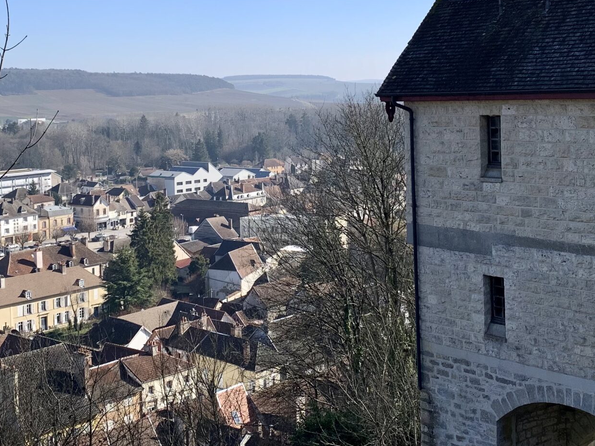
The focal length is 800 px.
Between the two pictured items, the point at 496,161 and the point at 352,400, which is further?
the point at 352,400

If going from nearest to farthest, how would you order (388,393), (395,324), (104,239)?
(388,393)
(395,324)
(104,239)

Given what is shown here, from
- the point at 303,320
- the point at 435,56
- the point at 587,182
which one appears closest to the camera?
the point at 587,182

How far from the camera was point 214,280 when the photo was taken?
5549 cm

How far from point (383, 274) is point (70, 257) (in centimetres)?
3848

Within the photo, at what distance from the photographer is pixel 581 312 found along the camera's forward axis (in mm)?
10218

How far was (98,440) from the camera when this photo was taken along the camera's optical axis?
1533 centimetres

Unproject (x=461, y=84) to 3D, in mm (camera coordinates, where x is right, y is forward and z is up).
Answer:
(2291, 10976, 1928)

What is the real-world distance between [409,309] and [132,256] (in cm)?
2859

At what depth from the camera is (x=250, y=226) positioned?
227ft

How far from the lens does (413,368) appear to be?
18.7 m

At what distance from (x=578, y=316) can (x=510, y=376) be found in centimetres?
139

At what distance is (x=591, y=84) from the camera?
9558 mm

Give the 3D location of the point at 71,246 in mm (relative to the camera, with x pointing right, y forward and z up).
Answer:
(-15913, 56607, -1591)

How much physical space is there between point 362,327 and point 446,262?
7828 millimetres

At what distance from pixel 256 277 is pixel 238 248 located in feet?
18.4

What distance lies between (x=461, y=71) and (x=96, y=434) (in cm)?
1061

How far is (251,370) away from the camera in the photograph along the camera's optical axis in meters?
28.2

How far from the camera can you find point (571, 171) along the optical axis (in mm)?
10062

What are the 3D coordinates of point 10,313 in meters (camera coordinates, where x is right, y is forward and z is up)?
(-15.80, 44.63, -4.91)

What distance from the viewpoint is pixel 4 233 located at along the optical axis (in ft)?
254

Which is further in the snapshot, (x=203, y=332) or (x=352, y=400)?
(x=203, y=332)
